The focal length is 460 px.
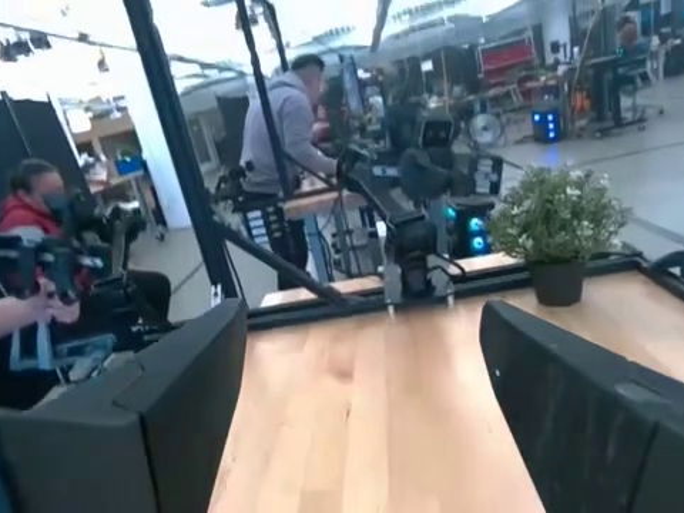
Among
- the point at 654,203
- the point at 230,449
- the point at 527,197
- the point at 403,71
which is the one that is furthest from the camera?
the point at 403,71

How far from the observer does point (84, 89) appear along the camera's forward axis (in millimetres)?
4461

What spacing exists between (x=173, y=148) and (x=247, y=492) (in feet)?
1.926

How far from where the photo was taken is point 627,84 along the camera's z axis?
187.22 inches

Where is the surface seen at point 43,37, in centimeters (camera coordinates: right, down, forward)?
(-273.0, -199.9, 404.5)

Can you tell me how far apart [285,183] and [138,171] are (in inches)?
129.89

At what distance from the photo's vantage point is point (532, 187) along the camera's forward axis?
68.5 cm

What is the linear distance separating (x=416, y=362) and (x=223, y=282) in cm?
41.0

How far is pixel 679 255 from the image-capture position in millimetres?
743

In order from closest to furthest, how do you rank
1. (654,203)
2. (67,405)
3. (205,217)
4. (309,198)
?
(67,405)
(205,217)
(309,198)
(654,203)

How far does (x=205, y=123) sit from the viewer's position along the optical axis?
4037 millimetres

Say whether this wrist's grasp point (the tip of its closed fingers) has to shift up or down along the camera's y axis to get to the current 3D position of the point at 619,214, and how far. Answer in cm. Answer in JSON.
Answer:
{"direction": "up", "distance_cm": 7.7}

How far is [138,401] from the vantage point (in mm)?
65

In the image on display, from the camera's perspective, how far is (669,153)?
4283mm

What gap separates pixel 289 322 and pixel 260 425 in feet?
0.991

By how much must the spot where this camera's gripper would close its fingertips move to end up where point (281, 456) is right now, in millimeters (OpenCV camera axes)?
(-78, 222, 441)

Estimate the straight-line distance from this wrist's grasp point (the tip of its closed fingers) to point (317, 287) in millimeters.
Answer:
773

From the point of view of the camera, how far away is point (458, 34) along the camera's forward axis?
4464mm

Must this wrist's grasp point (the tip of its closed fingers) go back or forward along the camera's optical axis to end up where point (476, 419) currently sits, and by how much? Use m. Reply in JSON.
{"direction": "forward", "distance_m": 0.435}

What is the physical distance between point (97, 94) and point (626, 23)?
17.246 feet

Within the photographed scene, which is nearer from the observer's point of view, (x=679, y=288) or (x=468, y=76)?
(x=679, y=288)

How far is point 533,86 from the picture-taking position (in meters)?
4.667

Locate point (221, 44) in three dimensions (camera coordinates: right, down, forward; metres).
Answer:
(-1.104, -1.932, 4.157)

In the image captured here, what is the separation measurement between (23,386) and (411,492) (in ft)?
9.183

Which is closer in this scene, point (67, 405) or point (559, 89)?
point (67, 405)

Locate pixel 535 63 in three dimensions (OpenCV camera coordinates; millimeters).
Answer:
(1879, -1888, 4611)

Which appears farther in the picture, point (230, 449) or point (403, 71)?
point (403, 71)
